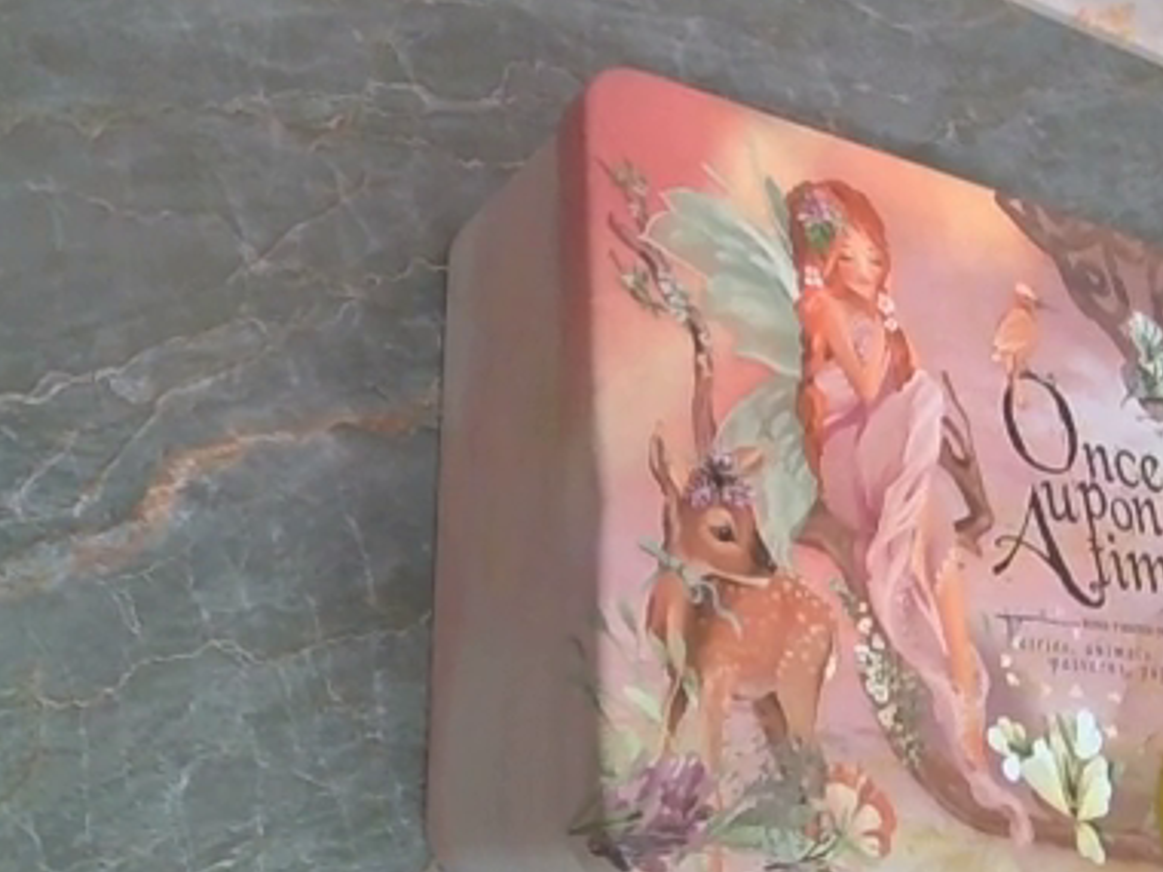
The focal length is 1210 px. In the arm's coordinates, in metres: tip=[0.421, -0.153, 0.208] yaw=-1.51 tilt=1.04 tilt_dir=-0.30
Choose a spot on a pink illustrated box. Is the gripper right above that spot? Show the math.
Pink illustrated box: at (870, 494)
Going straight down, the gripper lands at: (81, 856)
Error right in the picture ≈ 0.142 m
Error up in the picture ≈ 0.074 m
Picture right, in the arm's axes = (cos(yaw), sin(yaw)) = (cos(-1.51), sin(-1.51)) = (0.061, -0.998)
Picture up, in the arm's axes = (-sin(yaw), cos(yaw)) = (0.998, 0.061)
Move = error right · picture right + error up · picture up = 0.142 · (0.061, -0.998) + 0.074 · (0.998, 0.061) = (0.083, -0.137) m
Goal = tip + move = (0.421, -0.153) + (0.083, -0.137) = (0.504, -0.290) m
Distance to move = √(0.083² + (-0.137)²) = 0.160 m
Lined up (within 0.02 m)? 0.160 ≥ 0.02, so no
